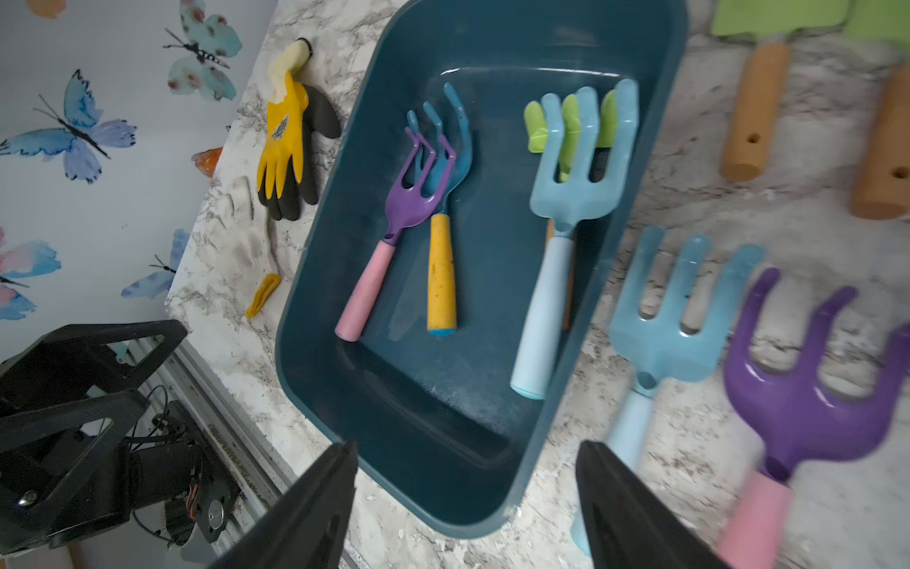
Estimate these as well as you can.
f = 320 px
| tool tip to the yellow glove at (282, 188) | 40.6 centimeters |
| tool tip to the yellow handle at (441, 279) | 19.0 centimeters |
| tool tip to the purple hand fork at (810, 425) | 21.3 centimeters |
